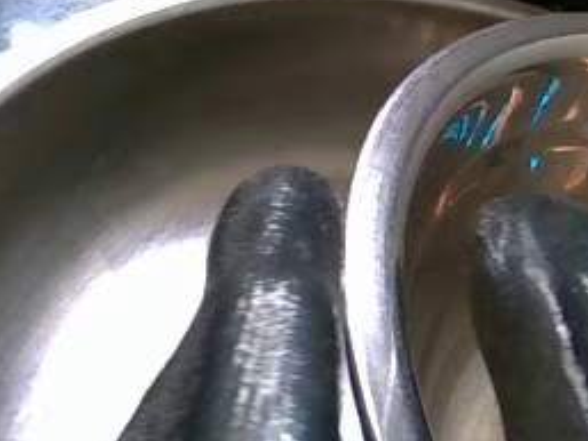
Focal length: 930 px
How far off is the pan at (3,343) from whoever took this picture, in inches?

4.9 inches

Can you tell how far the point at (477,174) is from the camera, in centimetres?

14.0 centimetres

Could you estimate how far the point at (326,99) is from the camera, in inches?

7.0 inches

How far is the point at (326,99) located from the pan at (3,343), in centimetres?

8.1 centimetres

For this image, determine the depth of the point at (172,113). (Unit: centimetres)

15.7 centimetres

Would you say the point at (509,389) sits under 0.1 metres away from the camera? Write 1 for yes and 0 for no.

1

